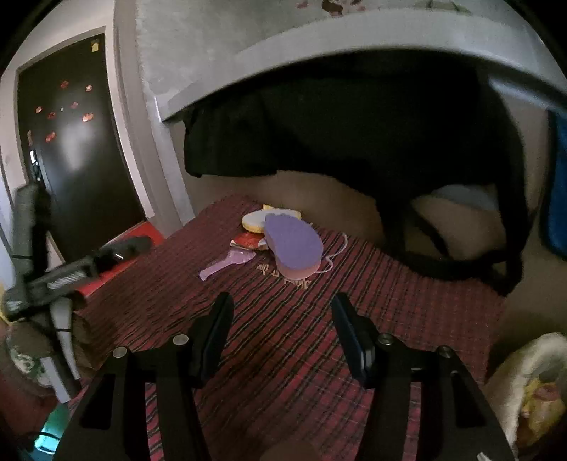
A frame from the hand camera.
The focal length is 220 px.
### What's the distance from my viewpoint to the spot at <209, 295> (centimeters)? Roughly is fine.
29

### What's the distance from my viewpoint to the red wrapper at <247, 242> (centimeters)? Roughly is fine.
36

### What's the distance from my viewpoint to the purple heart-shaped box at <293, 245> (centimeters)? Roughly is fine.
29

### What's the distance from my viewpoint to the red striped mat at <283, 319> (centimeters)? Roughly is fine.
24

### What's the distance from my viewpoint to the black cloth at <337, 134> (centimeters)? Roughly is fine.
24

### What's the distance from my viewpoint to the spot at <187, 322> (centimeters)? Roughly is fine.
25

